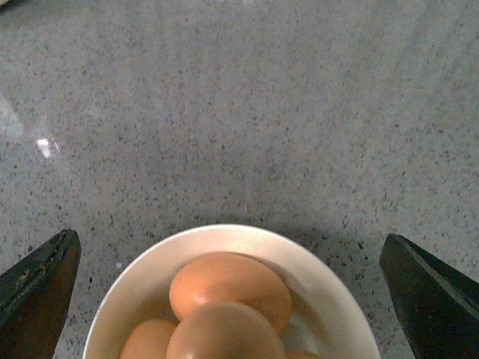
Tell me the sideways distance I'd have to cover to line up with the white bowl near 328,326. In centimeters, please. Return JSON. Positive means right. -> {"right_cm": 5.1}
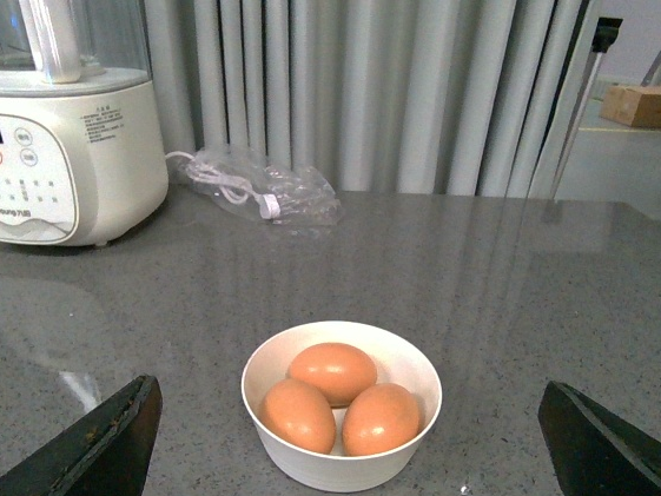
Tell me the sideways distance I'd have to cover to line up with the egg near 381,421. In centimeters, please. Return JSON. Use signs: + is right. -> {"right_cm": 3.3}
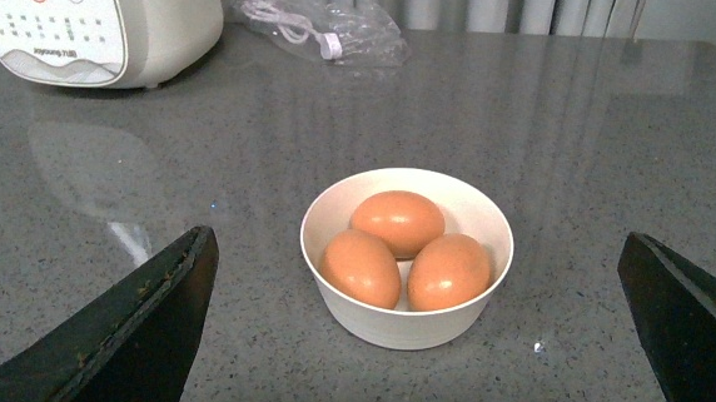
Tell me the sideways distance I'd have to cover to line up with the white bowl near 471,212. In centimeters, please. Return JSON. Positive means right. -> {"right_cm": 5.5}
